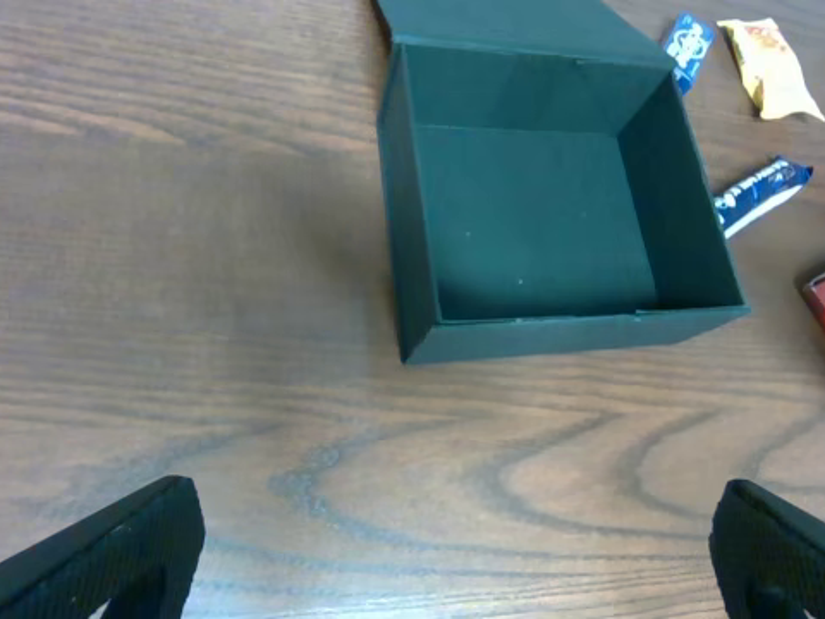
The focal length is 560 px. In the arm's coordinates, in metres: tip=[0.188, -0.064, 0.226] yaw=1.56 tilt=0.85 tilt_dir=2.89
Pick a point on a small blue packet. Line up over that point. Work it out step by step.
Small blue packet: at (760, 191)
Going straight down, the gripper lands at: (335, 515)
Error right in the image ≈ 0.312 m
Error up in the image ≈ 0.247 m
Image right, in the arm's axes = (cos(yaw), sin(yaw)) = (cos(1.56), sin(1.56)) = (0.011, 1.000)
Image up, in the arm's axes = (-sin(yaw), cos(yaw)) = (-1.000, 0.011)
Move = error right · image right + error up · image up = 0.312 · (0.011, 1.000) + 0.247 · (-1.000, 0.011) = (-0.244, 0.315) m
Target = tip + move = (0.188, -0.064) + (-0.244, 0.315) = (-0.056, 0.251) m
Distance to move = √((-0.244)² + 0.315²) = 0.398 m
Already lined up (within 0.02 m)? 0.398 ≥ 0.02, so no
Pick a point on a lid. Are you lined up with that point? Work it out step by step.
Lid: at (576, 28)
Going straight down, the gripper lands at: (335, 515)
Error right in the image ≈ 0.138 m
Error up in the image ≈ 0.333 m
Image right, in the arm's axes = (cos(yaw), sin(yaw)) = (cos(1.56), sin(1.56)) = (0.011, 1.000)
Image up, in the arm's axes = (-sin(yaw), cos(yaw)) = (-1.000, 0.011)
Move = error right · image right + error up · image up = 0.138 · (0.011, 1.000) + 0.333 · (-1.000, 0.011) = (-0.331, 0.142) m
Target = tip + move = (0.188, -0.064) + (-0.331, 0.142) = (-0.143, 0.078) m
Distance to move = √((-0.331)² + 0.142²) = 0.360 m
Lined up (within 0.02 m)? 0.360 ≥ 0.02, so no
